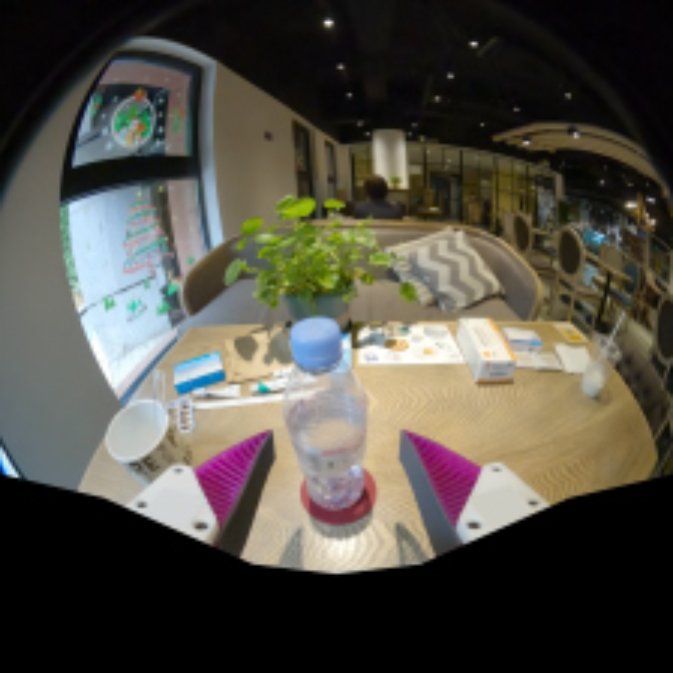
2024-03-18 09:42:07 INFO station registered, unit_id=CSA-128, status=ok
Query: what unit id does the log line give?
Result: the unit id in the log is CSA-128.
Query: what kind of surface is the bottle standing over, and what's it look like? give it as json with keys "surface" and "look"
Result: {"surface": "table", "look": "light wood grain"}
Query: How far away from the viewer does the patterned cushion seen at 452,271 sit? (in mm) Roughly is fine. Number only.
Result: 1172
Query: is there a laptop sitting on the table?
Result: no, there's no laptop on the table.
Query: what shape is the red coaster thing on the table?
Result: round, like a disc
